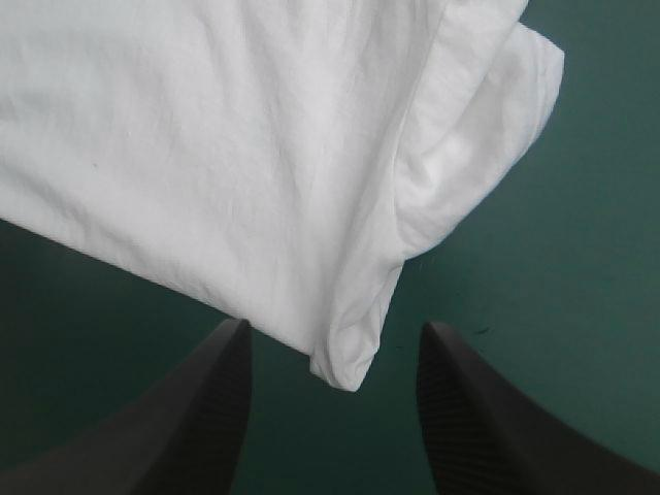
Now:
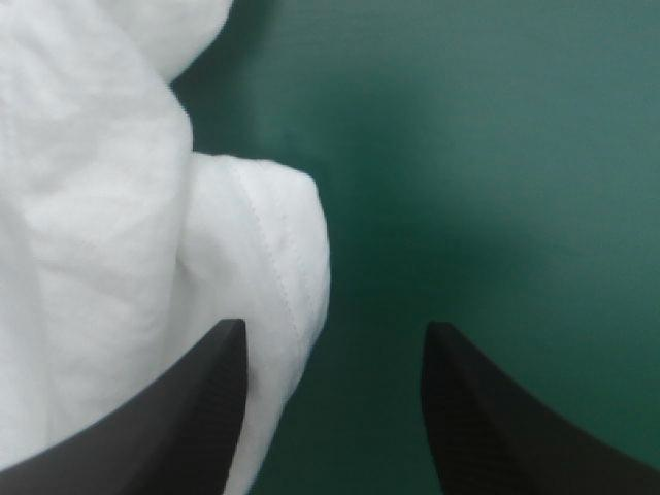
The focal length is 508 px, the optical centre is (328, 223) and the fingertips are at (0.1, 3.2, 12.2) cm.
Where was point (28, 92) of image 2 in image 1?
out of view
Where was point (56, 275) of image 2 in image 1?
[443, 47]
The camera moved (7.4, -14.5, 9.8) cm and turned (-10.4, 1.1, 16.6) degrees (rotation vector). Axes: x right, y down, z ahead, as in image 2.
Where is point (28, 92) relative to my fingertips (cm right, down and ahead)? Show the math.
Same point in image 1: out of view, so can't triangulate
Depth ≈ 11.0 cm
Right of the camera = (x − centre x) × depth ÷ focal length = (28 − 328) × 11.0 ÷ 508 = -6.5 cm
Down from the camera = (y − centre y) × depth ÷ focal length = (92 − 223) × 11.0 ÷ 508 = -2.8 cm
Offset = (right, down, depth) − fingertips = (-6.5, -2.8, 11.0) − (0.1, 3.2, 12.2) = (-6.6, -6.0, -1.2) cm
If I closed now, would that point be between the fingertips? no
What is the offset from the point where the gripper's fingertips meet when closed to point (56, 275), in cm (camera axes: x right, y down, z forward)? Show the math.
Same point in image 1: (443, 47)
Lens distortion: small
Without the rotation = (443, 47) rotated by (10.4, -1.1, -16.6) degrees = (369, -90)
Disparity in y = -90 − 275 = -365 px
Pixels from centre = -90 − 223 = -313 px
Depth = (focal length × move down − pixels from centre × move ahead) ÷ disparity = (508 × (-14.5) − (-313) × 9.8) ÷ (-365) = (-7366 − (-3067.4)) ÷ (-365) = -4298.6 ÷ (-365) = 11.8 cm
Right of the camera = (x − centre x) × depth ÷ focal length = (56 − 328) × 11.8 ÷ 508 = -6.3 cm
Down from the camera = (y − centre y) × depth ÷ focal length = (275 − 223) × 11.8 ÷ 508 = 1.2 cm
Offset = (right, down, depth) − fingertips = (-6.3, 1.2, 11.8) − (0.1, 3.2, 12.2) = (-6.4, -2.0, -0.4) cm
If I closed now, would that point be between the fingertips? no
